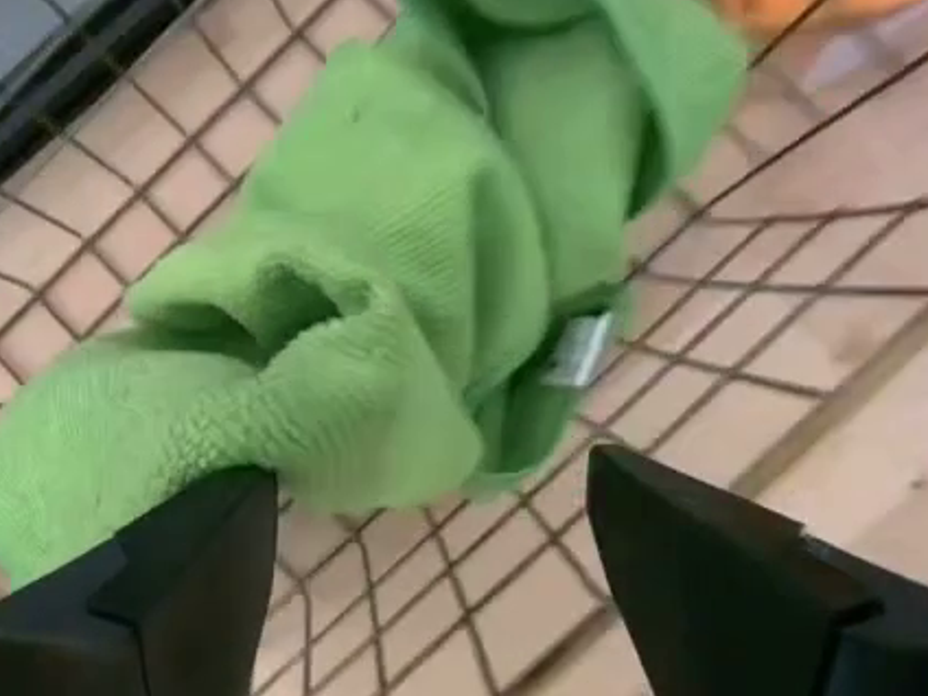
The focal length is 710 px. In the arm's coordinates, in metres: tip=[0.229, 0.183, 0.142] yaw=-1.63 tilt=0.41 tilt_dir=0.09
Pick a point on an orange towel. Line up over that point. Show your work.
Orange towel: pixel (859, 1)
Going straight down, the gripper lands at: (423, 442)
Gap right in the picture ≈ 0.147 m
Gap up in the picture ≈ 0.148 m
Picture right, in the arm's axes = (cos(yaw), sin(yaw)) = (cos(-1.63), sin(-1.63)) = (-0.059, -0.998)
Picture up, in the arm's axes = (-sin(yaw), cos(yaw)) = (0.998, -0.059)
Move = gap right * picture right + gap up * picture up = 0.147 * (-0.059, -0.998) + 0.148 * (0.998, -0.059) = (0.139, -0.155) m
Goal = tip + move = (0.229, 0.183) + (0.139, -0.155) = (0.368, 0.028) m
Distance to move = sqrt(0.139^2 + (-0.155)^2) = 0.208 m
Lined up before the move (within 0.02 m)? 0.208 >= 0.02, so no
